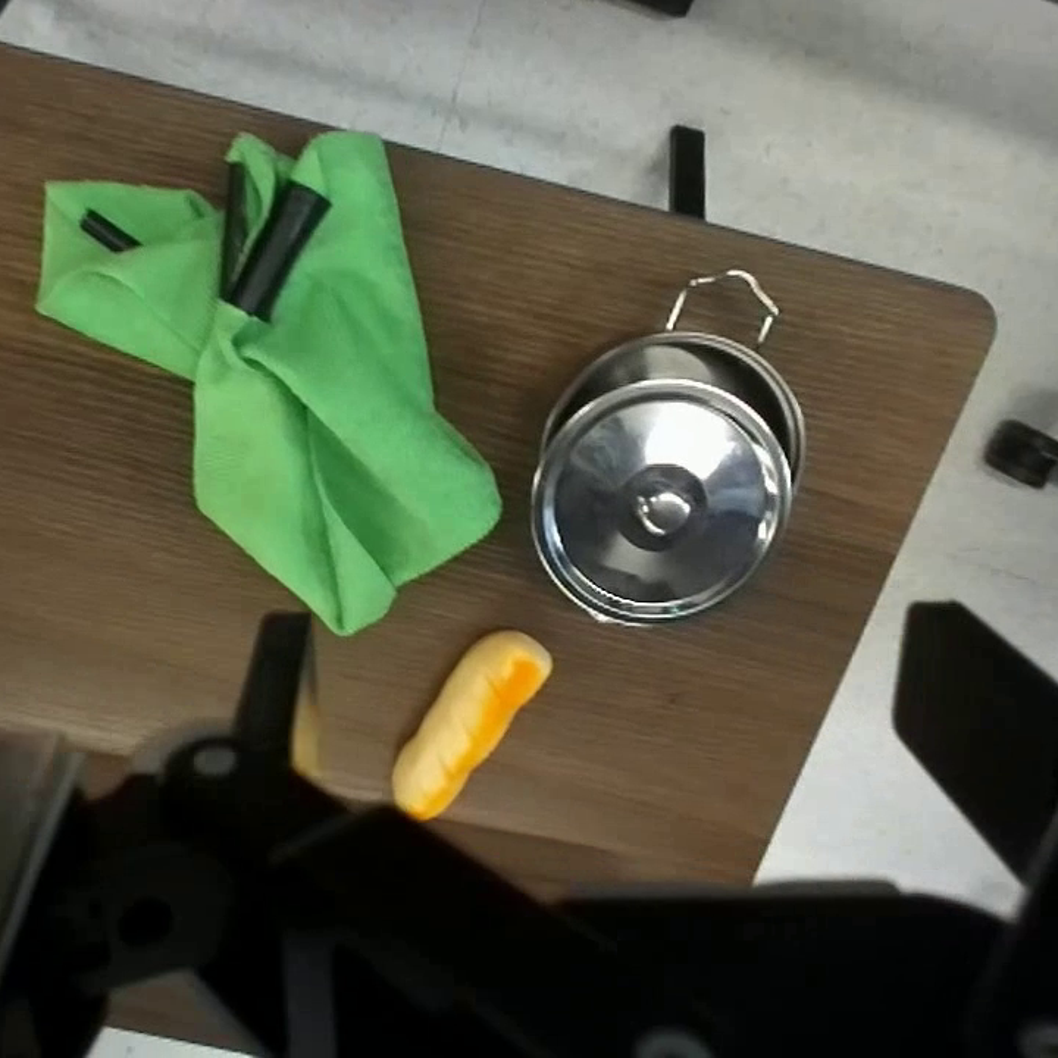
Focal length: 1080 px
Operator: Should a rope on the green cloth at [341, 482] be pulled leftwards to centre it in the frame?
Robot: No
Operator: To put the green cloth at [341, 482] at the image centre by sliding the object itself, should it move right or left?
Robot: Right
